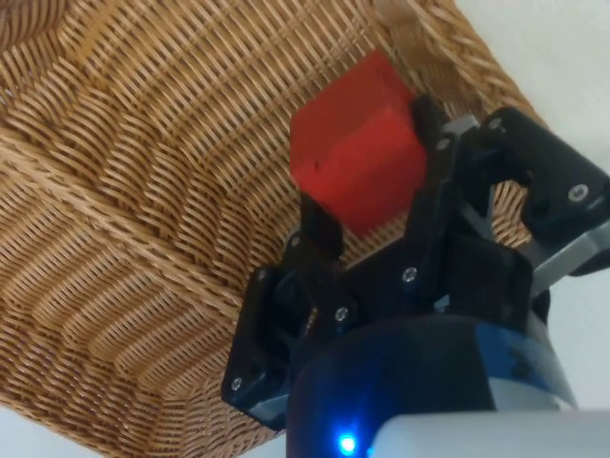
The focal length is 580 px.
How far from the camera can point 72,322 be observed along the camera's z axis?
0.43 meters

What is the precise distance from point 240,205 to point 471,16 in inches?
6.27

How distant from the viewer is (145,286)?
401mm

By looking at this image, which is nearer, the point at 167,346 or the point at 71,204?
the point at 71,204

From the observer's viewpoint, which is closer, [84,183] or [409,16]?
[409,16]

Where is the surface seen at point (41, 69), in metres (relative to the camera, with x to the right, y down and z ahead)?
(-0.129, -0.083, 0.285)

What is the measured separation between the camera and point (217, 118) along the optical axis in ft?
1.01

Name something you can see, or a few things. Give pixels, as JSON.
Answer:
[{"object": "cube", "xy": [357, 154]}]

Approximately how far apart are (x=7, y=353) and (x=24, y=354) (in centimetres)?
1.2

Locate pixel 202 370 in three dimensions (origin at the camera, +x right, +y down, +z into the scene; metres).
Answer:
(-0.083, 0.104, 0.461)

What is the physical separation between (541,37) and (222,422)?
34.1 cm

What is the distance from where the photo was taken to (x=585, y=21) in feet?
0.92

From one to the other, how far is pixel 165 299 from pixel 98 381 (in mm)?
103

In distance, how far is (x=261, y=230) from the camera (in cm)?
35.0

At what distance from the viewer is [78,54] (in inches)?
11.45

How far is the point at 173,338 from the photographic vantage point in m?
0.44

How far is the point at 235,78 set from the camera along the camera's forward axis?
29.5 centimetres

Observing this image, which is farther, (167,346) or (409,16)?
(167,346)
